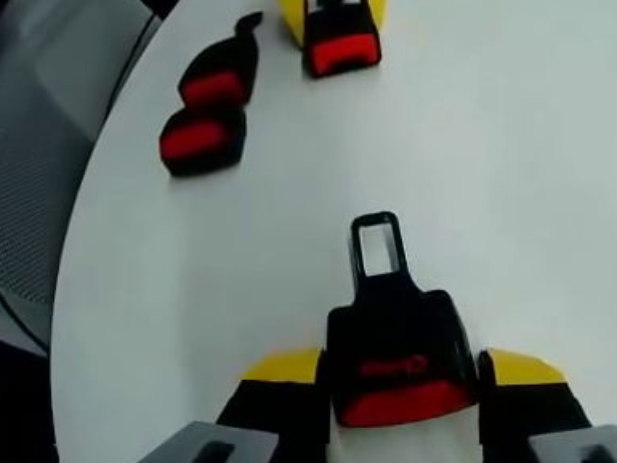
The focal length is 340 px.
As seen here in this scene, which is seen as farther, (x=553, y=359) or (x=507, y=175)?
(x=507, y=175)

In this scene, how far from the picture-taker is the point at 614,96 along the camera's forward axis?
14.9 cm

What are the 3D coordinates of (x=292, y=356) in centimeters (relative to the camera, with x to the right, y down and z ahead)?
(-0.7, 4.1, 10.6)

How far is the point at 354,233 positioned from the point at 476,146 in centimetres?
8.2

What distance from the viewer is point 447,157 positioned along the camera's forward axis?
163 mm

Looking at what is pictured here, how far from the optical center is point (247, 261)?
0.166 m

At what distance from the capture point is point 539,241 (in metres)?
0.128

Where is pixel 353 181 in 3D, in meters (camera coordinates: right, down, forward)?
(0.023, -0.026, 0.172)

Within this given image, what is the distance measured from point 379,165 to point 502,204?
6.7 cm

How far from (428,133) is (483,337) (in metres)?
0.113

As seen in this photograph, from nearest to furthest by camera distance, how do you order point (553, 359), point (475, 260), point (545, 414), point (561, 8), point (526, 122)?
point (545, 414), point (553, 359), point (475, 260), point (526, 122), point (561, 8)

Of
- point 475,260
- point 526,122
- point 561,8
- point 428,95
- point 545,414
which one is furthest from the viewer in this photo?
point 561,8

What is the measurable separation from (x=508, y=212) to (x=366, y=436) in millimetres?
119

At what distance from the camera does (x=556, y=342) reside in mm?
106

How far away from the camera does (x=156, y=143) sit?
0.787 feet

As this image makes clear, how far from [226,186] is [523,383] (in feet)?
0.574

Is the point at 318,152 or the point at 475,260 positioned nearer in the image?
the point at 475,260

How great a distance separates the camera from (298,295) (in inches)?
5.93

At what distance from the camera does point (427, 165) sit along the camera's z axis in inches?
6.45

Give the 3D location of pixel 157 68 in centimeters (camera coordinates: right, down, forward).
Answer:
(-17.6, -16.9, 31.6)

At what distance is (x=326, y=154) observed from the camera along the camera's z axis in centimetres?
18.5

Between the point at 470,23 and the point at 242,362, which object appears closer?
the point at 242,362

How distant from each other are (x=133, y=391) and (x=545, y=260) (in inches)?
8.49
